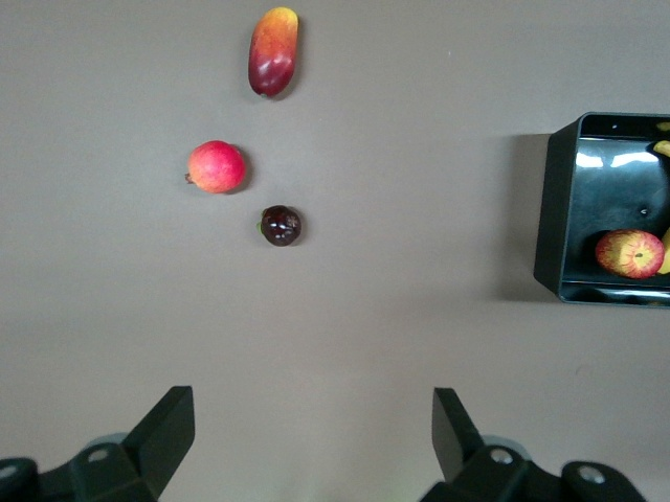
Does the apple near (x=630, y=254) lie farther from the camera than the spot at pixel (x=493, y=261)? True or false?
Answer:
False.
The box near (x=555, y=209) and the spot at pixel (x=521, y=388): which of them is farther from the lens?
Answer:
spot at pixel (x=521, y=388)
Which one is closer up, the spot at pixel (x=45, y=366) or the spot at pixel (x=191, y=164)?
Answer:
spot at pixel (x=191, y=164)
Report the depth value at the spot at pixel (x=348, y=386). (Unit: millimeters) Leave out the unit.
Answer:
669
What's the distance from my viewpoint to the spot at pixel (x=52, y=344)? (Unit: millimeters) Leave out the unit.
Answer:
693
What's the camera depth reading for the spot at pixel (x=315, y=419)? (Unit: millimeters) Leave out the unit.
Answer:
682
